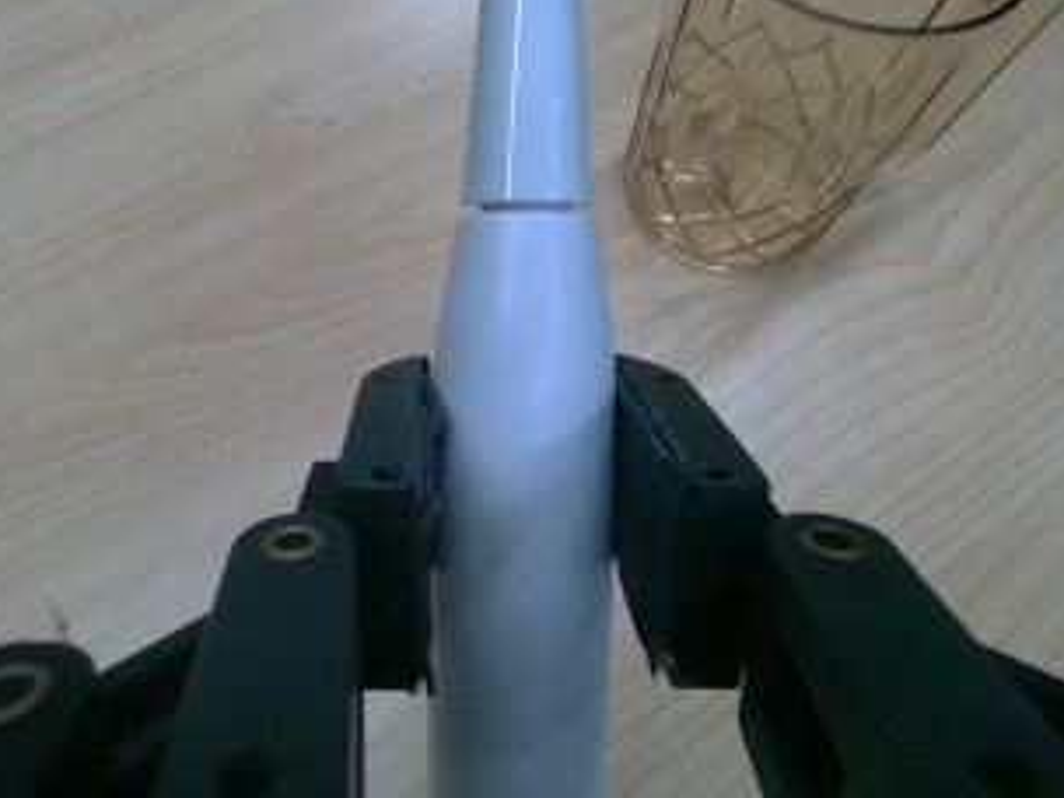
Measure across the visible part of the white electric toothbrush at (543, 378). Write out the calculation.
Real span ≈ 2.2 cm
Opposite edges: (435, 377), (614, 379)
Span in pixels = sqrt((614 - 435)^2 + (379 - 377)^2) = 179 px
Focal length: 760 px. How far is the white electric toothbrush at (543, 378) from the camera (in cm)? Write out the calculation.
Distance = focal length * real span / span in pixels = 760 * 2.2 / 179 = 9.3 cm
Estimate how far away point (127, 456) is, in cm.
22.5
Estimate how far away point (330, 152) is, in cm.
27.0
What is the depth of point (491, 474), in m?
0.09
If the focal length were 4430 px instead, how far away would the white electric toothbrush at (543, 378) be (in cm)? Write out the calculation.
Distance = focal length * real span / span in pixels = 4430 * 2.2 / 179 = 54.4 cm
